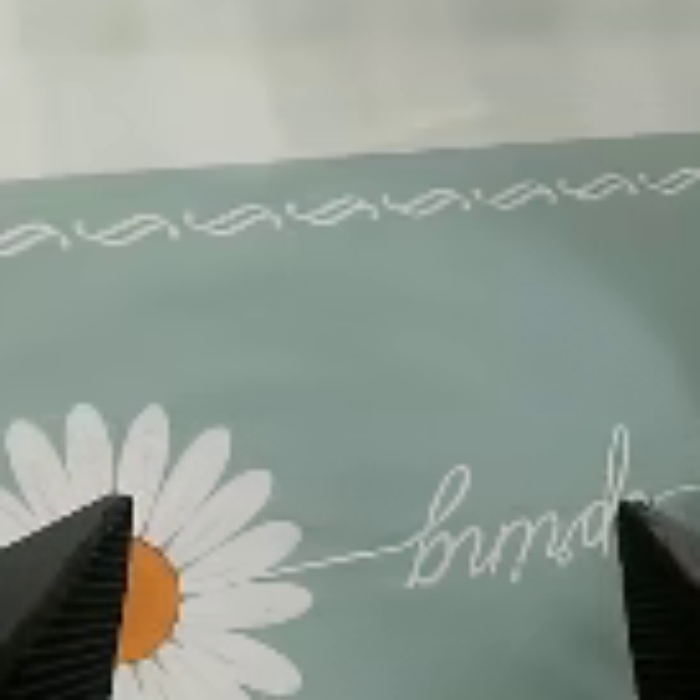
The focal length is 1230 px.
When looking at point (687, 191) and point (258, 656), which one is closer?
point (258, 656)

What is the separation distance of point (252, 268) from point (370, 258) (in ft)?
0.135

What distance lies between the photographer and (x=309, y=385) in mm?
400

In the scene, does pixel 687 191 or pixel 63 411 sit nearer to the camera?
pixel 63 411

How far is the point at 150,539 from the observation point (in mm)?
375

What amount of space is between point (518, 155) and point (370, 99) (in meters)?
0.058

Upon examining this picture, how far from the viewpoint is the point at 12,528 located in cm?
36.4

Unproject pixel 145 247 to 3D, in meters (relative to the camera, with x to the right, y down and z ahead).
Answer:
(-0.065, -0.032, 0.391)

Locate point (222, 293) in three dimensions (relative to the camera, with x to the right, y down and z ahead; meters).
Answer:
(-0.041, -0.018, 0.397)

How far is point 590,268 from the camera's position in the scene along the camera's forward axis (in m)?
0.442

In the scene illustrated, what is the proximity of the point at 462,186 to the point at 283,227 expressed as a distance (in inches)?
2.69

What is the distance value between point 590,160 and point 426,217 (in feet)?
0.234

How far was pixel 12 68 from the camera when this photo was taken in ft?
1.271

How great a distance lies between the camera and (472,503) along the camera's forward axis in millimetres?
412

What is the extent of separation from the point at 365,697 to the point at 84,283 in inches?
6.19

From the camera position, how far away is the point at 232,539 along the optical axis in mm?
383

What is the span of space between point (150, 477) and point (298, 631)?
0.219 feet

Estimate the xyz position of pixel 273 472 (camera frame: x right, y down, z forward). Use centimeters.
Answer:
(-2.4, 3.9, 39.1)

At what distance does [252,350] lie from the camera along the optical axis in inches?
15.61

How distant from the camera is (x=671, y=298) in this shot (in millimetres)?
451
